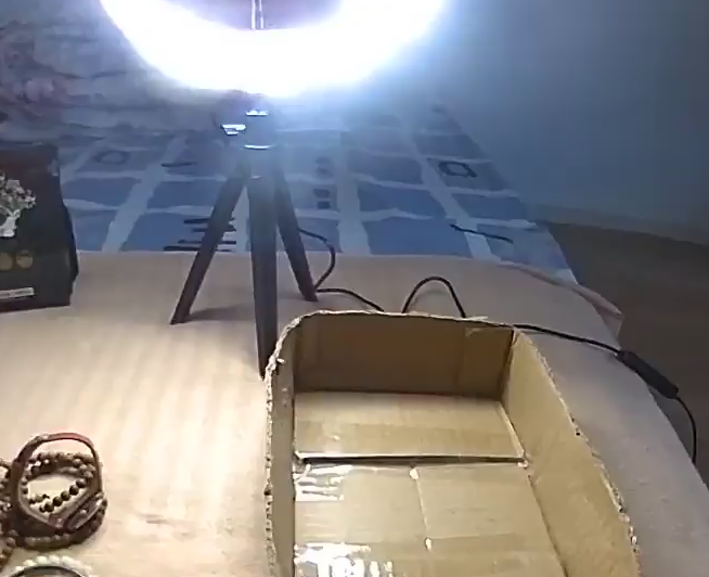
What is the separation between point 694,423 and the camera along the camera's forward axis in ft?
3.414

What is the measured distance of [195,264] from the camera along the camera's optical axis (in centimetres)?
56.2

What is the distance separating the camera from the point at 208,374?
0.509 meters

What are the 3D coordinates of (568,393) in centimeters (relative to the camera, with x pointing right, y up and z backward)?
(17.7, -8.1, -52.5)

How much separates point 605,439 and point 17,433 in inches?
17.15

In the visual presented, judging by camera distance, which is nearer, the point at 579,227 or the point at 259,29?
the point at 259,29

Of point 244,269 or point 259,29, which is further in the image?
point 244,269

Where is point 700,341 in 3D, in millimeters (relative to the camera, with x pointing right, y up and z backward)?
(765, -86, -1334)

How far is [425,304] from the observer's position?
24.99 inches

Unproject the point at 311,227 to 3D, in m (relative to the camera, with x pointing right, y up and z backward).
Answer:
(-0.052, 0.077, -0.827)

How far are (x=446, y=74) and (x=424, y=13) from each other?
1343 mm

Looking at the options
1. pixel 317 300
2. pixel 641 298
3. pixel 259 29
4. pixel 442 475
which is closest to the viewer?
pixel 442 475

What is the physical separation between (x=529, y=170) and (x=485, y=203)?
3.031 feet

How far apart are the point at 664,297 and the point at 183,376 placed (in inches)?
52.65

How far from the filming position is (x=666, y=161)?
1803 millimetres

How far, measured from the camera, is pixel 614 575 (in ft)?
0.965

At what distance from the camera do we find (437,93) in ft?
5.667

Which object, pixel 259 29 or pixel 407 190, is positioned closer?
pixel 259 29

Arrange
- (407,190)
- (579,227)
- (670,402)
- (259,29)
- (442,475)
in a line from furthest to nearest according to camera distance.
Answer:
1. (579,227)
2. (670,402)
3. (407,190)
4. (259,29)
5. (442,475)

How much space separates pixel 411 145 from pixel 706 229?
1180mm

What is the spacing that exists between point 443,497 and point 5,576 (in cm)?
26.8

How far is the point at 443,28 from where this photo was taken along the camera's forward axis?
65.07 inches

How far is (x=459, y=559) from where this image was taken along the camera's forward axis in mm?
348
